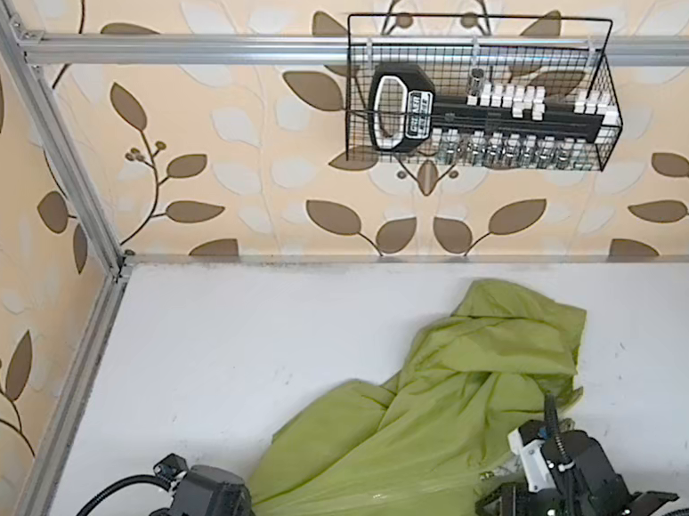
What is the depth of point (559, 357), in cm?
102.6
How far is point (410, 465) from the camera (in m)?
0.890
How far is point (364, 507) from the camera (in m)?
0.878
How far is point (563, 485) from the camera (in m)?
0.731
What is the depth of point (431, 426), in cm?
92.3
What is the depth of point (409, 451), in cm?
89.4
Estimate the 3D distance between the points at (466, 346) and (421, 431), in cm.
14.4
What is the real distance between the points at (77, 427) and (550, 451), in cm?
72.8
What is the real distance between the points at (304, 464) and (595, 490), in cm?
38.1
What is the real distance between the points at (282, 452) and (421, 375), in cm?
24.0
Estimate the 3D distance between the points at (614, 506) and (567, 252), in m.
0.661
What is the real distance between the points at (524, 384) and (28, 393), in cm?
75.4
